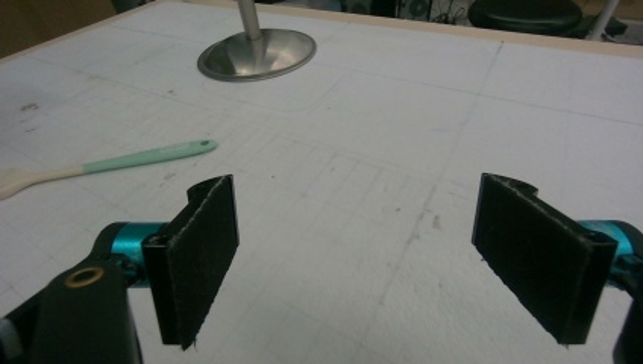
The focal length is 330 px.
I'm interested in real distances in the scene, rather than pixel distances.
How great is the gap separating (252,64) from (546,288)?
0.362 metres

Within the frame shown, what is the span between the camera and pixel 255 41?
39.4 centimetres

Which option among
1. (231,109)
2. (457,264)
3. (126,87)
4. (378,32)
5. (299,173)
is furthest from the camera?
(378,32)

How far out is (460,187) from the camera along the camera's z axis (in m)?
0.222

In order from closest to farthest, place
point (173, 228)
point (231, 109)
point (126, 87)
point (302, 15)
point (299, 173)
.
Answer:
point (173, 228) → point (299, 173) → point (231, 109) → point (126, 87) → point (302, 15)

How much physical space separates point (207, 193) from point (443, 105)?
25.8 cm

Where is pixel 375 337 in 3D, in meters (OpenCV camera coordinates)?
(0.027, 0.074, 0.158)

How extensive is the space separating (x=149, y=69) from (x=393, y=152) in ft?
1.087

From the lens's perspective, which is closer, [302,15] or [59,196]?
[59,196]

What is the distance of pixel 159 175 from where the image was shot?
0.258 m

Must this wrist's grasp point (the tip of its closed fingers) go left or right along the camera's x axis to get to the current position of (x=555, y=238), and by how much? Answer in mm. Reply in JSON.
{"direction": "right", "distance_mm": 40}

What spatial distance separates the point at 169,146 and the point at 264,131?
80 mm

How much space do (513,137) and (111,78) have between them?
43.8cm

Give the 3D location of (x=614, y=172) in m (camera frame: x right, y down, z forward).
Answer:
(0.198, -0.007, 0.219)

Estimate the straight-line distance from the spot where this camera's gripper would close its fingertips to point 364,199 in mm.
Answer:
111

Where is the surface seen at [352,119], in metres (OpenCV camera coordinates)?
(0.028, -0.056, 0.290)

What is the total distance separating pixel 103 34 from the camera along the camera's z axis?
1.695ft

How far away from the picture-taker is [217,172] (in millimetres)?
255

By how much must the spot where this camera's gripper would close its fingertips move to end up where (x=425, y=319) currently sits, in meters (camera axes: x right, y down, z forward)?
(0.043, 0.059, 0.050)

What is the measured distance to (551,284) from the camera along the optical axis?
0.226 feet

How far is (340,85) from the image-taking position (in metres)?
0.335

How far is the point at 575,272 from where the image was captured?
62 millimetres

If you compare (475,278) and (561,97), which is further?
(561,97)

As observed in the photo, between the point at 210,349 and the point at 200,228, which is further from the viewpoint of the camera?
the point at 210,349

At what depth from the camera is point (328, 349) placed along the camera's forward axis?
0.156m

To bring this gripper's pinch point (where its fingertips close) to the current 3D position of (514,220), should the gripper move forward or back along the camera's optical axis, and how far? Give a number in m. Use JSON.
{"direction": "back", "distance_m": 0.031}

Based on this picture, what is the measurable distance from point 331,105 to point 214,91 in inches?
5.19
